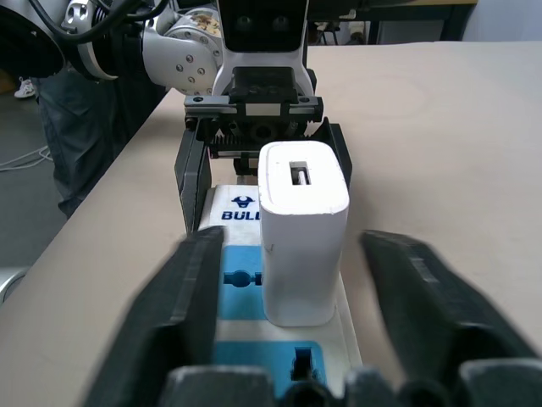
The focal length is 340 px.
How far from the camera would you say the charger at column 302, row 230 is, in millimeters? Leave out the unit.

88

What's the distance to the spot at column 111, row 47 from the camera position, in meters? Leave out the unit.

0.262

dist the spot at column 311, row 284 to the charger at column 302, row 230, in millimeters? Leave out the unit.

21

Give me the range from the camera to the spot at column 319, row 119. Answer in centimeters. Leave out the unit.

17.5

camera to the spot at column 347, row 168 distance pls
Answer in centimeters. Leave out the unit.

15.6

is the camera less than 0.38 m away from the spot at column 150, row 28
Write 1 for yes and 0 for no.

1

